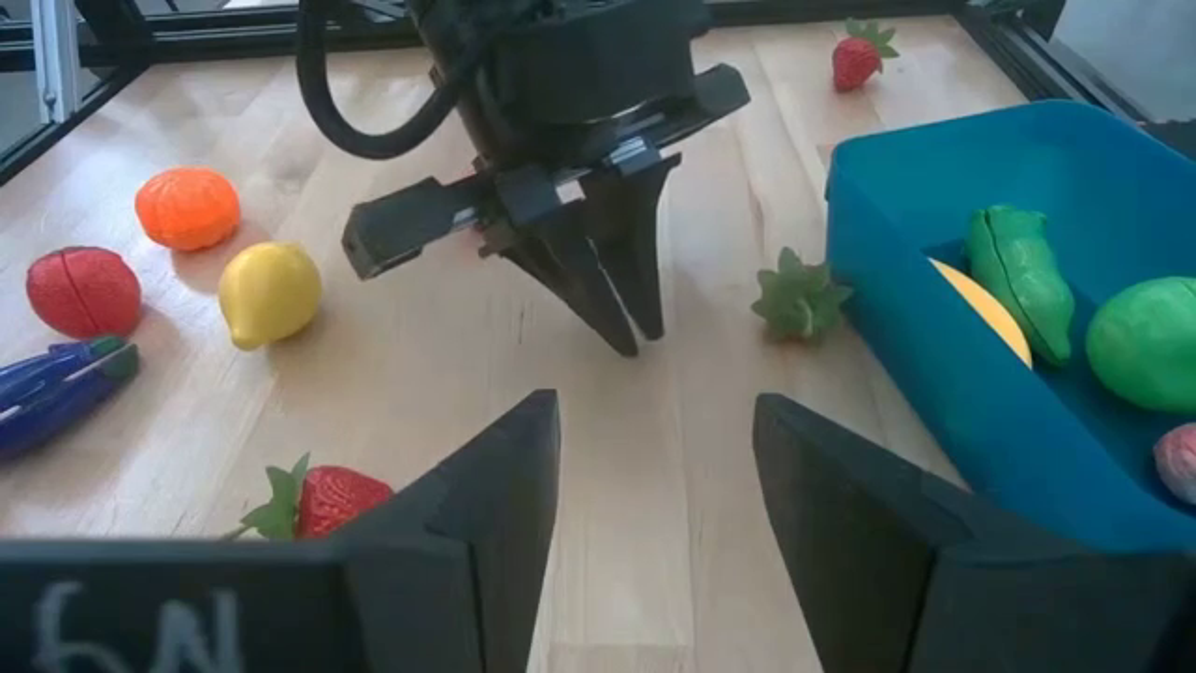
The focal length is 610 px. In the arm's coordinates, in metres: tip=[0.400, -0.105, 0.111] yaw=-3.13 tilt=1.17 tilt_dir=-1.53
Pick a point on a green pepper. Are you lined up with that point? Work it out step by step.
Green pepper: at (1011, 258)
Spot straight below the gripper: (651, 667)
Gap right in the picture ≈ 0.164 m
Gap up in the picture ≈ 0.146 m
Picture right, in the arm's axes = (cos(yaw), sin(yaw)) = (cos(-3.13), sin(-3.13)) = (-1.000, -0.012)
Picture up, in the arm's axes = (-sin(yaw), cos(yaw)) = (0.012, -1.000)
Move = gap right × picture right + gap up × picture up = 0.164 × (-1.000, -0.012) + 0.146 × (0.012, -1.000) = (-0.162, -0.148) m
New position = tip + move = (0.400, -0.105) + (-0.162, -0.148) = (0.238, -0.253) m
Length of the move = √((-0.162)² + (-0.148)²) = 0.219 m
Lined up (within 0.02 m)? 0.219 ≥ 0.02, so no
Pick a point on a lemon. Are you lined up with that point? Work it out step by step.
Lemon: at (271, 273)
Spot straight below the gripper: (651, 667)
Gap right in the picture ≈ -0.168 m
Gap up in the picture ≈ 0.157 m
Picture right, in the arm's axes = (cos(yaw), sin(yaw)) = (cos(-3.13), sin(-3.13)) = (-1.000, -0.012)
Picture up, in the arm's axes = (-sin(yaw), cos(yaw)) = (0.012, -1.000)
Move = gap right × picture right + gap up × picture up = -0.168 × (-1.000, -0.012) + 0.157 × (0.012, -1.000) = (0.170, -0.155) m
New position = tip + move = (0.400, -0.105) + (0.170, -0.155) = (0.570, -0.260) m
Length of the move = √(0.170² + (-0.155)²) = 0.230 m
Lined up (within 0.02 m)? 0.230 ≥ 0.02, so no
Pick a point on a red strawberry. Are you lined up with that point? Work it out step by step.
Red strawberry: at (862, 49)
Spot straight below the gripper: (651, 667)
Gap right in the picture ≈ 0.164 m
Gap up in the picture ≈ 0.366 m
Picture right, in the arm's axes = (cos(yaw), sin(yaw)) = (cos(-3.13), sin(-3.13)) = (-1.000, -0.012)
Picture up, in the arm's axes = (-sin(yaw), cos(yaw)) = (0.012, -1.000)
Move = gap right × picture right + gap up × picture up = 0.164 × (-1.000, -0.012) + 0.366 × (0.012, -1.000) = (-0.160, -0.368) m
New position = tip + move = (0.400, -0.105) + (-0.160, -0.368) = (0.240, -0.473) m
Length of the move = √((-0.160)² + (-0.368)²) = 0.401 m
Lined up (within 0.02 m)? 0.401 ≥ 0.02, so no
